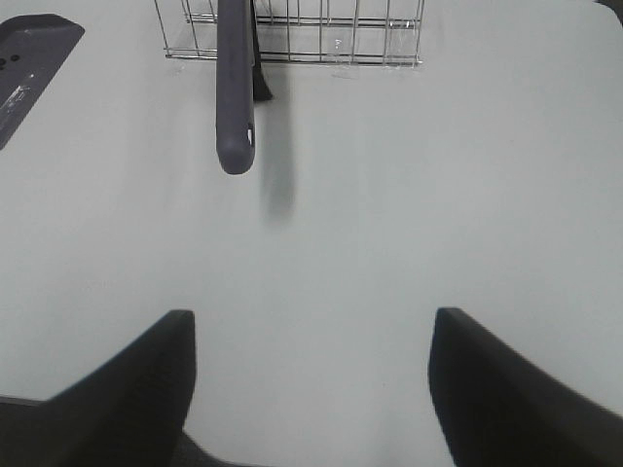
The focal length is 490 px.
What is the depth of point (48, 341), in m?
0.364
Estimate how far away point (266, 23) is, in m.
0.630
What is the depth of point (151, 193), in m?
0.453
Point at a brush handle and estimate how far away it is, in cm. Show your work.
Pixel: (235, 41)
Opposite edges: (216, 87), (251, 87)
Span in pixels = 251 - 216 = 35 px
True span ≈ 2.7 cm
Distance from the camera = focal length · true span / span in pixels = 490 · 2.7 / 35 = 37.8 cm
